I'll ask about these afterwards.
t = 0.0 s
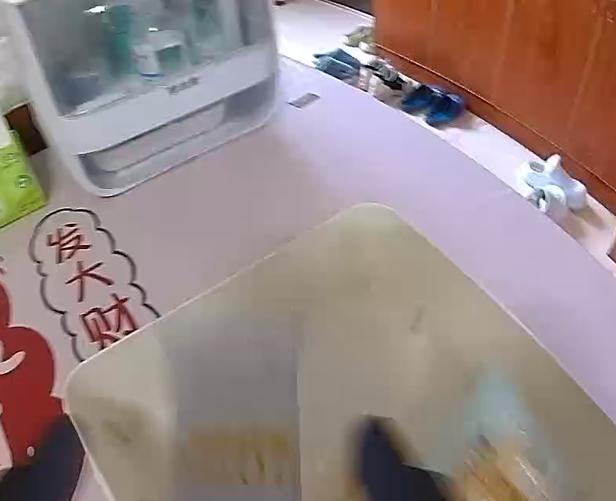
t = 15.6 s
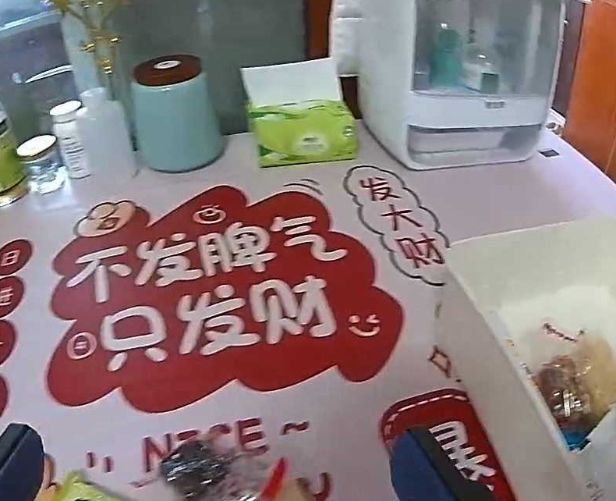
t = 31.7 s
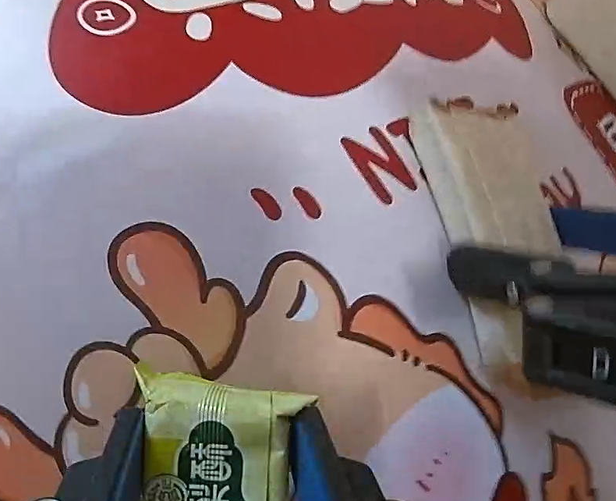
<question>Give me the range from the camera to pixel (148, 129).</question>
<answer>16.1 centimetres.</answer>
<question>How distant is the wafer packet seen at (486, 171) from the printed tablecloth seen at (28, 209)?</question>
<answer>17.0 centimetres.</answer>
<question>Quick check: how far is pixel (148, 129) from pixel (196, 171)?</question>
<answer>2.5 centimetres.</answer>
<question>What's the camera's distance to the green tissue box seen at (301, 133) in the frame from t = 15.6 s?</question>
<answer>58.3 centimetres.</answer>
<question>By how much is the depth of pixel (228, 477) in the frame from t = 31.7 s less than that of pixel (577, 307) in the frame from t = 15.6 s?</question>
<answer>33.1 centimetres.</answer>
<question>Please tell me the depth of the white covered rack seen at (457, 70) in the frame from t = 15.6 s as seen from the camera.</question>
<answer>53.1 centimetres.</answer>
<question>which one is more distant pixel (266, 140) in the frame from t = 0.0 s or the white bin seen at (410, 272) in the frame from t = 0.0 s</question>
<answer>Pixel (266, 140) in the frame from t = 0.0 s.</answer>
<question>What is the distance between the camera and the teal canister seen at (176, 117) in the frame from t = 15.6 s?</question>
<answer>55.1 centimetres.</answer>
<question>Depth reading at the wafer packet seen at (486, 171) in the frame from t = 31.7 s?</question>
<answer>18.3 centimetres.</answer>
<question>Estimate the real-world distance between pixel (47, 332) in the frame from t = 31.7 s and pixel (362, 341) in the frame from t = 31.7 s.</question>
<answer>9.8 centimetres.</answer>
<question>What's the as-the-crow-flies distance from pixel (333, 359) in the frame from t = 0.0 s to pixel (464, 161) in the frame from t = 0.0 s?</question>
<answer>29.0 centimetres.</answer>
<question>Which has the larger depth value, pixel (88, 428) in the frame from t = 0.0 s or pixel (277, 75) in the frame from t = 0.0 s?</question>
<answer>Pixel (277, 75) in the frame from t = 0.0 s.</answer>
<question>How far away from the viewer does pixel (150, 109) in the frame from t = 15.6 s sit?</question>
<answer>54.2 centimetres.</answer>
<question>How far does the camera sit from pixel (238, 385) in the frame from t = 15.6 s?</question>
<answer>36.2 centimetres.</answer>
